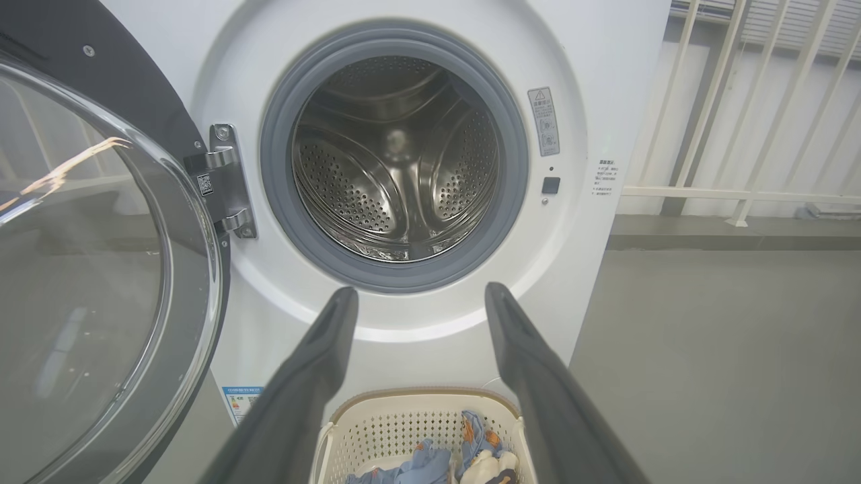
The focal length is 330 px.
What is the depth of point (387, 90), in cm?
66.8
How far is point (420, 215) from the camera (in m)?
0.81
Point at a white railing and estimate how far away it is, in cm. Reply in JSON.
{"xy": [772, 162], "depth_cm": 136.5}
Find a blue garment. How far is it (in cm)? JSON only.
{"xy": [479, 441], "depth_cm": 51.2}
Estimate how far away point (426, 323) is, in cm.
52.6
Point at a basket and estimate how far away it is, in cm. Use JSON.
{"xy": [375, 431], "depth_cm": 55.0}
